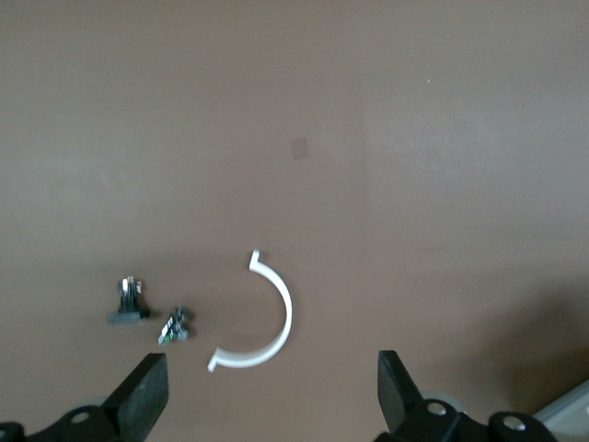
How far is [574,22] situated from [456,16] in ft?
0.56

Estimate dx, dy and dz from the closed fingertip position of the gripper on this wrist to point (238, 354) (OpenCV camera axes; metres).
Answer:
(-0.081, 0.138, 0.389)

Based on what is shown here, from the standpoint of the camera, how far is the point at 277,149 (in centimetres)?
52.7

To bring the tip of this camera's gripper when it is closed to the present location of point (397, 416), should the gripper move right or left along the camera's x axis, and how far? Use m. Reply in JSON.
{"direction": "right", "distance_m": 0.045}

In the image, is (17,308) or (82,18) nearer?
(82,18)

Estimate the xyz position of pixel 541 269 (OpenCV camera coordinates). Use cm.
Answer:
(38.0, 6.9, 55.0)

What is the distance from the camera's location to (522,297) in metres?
0.55

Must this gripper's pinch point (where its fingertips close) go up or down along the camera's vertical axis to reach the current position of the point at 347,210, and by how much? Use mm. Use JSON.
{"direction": "up", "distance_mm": 84}

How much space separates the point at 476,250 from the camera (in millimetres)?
546

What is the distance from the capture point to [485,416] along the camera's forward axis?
57.1 centimetres

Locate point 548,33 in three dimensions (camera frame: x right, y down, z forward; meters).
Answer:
(0.366, -0.280, 0.518)

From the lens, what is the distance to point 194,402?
560 millimetres

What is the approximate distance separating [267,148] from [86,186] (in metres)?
0.28

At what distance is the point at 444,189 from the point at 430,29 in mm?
233

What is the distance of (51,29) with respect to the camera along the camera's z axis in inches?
19.94

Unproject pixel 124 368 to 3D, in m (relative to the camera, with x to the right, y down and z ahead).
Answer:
(-0.269, 0.224, 0.552)

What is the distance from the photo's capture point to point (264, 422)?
565 millimetres

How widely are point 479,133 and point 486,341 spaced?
0.32m

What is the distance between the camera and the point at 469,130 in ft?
1.74

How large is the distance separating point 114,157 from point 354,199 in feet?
1.19

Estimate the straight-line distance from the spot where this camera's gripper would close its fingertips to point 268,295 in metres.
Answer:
0.39

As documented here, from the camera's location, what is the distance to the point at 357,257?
0.54 meters

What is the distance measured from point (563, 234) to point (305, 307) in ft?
1.36
